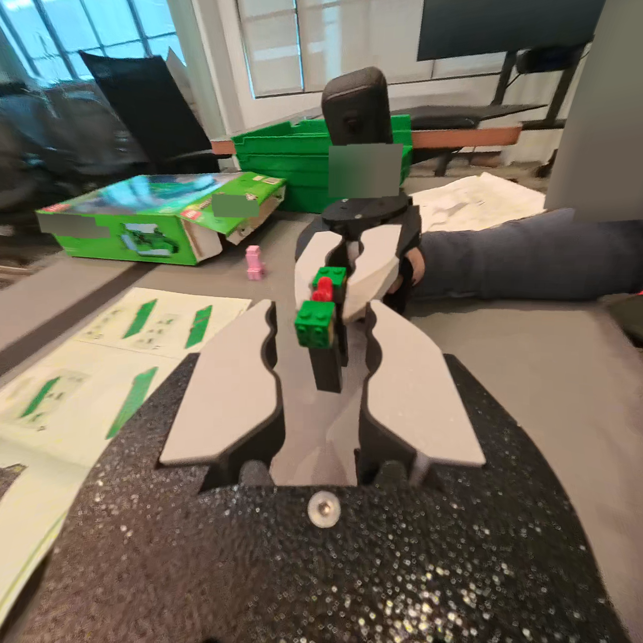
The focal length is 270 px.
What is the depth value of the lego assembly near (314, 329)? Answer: 12.5 cm.
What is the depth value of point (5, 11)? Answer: 331.4 cm.
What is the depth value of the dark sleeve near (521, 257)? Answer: 25.9 cm.
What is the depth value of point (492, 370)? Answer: 22.7 cm.
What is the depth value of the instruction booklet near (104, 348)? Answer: 28.1 cm.
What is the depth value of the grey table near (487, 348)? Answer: 24.5 cm.
